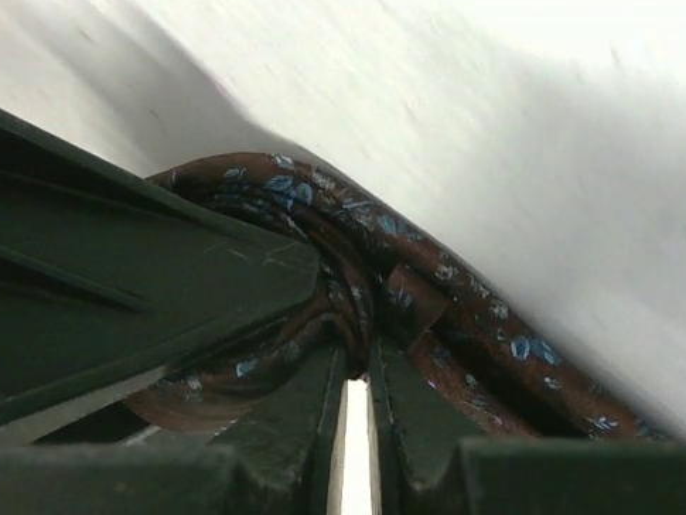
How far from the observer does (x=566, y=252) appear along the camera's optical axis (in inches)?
4.41

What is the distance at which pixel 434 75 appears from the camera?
0.103 m

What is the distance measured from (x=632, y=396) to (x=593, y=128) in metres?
0.064

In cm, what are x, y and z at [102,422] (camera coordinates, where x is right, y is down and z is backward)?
(-5.4, 3.7, -13.9)

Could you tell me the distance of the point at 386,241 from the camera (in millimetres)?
132

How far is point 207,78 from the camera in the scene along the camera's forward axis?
0.454 ft

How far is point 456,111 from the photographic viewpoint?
0.106 m

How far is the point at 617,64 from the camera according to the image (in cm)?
8.5

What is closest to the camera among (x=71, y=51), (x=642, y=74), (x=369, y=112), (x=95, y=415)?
(x=642, y=74)

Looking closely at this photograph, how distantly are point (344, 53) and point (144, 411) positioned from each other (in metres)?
0.088

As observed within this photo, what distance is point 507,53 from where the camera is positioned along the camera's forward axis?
0.093 m

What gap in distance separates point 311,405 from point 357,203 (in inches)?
2.07

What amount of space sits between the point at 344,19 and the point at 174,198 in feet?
0.159

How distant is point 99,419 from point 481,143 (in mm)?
102

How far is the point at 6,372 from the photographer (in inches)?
4.06

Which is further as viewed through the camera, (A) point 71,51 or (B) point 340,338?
(A) point 71,51

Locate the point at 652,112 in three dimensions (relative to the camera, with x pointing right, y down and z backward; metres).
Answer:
(0.045, -0.021, -0.086)

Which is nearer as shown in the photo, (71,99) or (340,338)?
(340,338)

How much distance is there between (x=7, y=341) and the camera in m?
0.106

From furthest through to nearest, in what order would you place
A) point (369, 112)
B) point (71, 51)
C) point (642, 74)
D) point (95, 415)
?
point (71, 51) → point (95, 415) → point (369, 112) → point (642, 74)

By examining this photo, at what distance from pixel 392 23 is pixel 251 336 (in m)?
0.066

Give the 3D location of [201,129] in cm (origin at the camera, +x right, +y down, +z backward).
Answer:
(-3.4, -3.1, -15.2)

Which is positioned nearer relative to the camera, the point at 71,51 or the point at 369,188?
the point at 369,188
